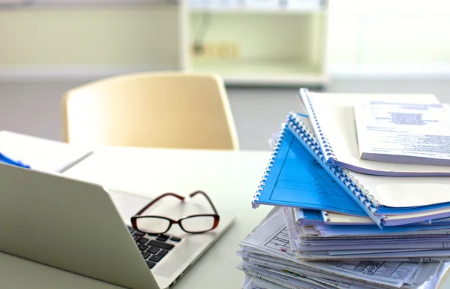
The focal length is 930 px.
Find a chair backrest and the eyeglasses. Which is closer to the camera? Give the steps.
Chair backrest: at (151, 112), depth ~ 223.7 cm
Eyeglasses: at (182, 222), depth ~ 152.9 cm
Comparison: 152.9 < 223.7
Answer: eyeglasses
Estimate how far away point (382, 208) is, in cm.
122.6
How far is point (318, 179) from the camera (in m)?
1.339
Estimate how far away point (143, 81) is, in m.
2.244
